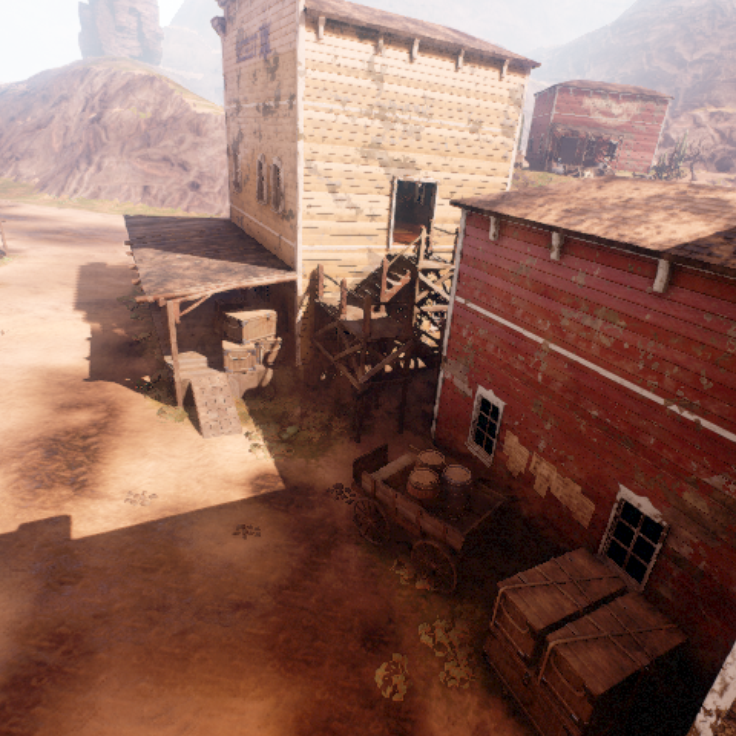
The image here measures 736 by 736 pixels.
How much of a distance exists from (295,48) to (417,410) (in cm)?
1124

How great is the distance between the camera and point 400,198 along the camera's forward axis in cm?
2433

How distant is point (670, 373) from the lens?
22.7 feet

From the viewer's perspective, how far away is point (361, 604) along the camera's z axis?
374 inches

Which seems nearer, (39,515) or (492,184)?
(39,515)

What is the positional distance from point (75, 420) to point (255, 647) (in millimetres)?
9689

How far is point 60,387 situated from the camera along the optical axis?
662 inches

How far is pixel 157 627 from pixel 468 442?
7.34m

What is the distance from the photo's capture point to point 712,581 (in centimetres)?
670

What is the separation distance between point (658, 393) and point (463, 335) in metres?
4.98

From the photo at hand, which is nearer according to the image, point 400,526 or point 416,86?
point 400,526

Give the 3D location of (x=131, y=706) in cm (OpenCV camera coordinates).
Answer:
(-359, 518, 772)

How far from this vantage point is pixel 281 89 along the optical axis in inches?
597

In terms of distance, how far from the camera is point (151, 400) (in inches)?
643

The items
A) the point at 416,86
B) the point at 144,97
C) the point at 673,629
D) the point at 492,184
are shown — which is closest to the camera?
the point at 673,629

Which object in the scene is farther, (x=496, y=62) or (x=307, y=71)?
(x=496, y=62)

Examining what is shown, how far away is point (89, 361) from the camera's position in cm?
1870

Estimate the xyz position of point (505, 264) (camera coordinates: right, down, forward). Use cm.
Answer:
(284, -212, 992)

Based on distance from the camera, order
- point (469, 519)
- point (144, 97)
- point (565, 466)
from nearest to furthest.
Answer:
point (565, 466), point (469, 519), point (144, 97)

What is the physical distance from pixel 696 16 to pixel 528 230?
8358 cm

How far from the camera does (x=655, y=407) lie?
7.21 metres

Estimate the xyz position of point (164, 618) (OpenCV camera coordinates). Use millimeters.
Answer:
(-3647, 4554, 9127)

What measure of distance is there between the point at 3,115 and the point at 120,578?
7797 centimetres
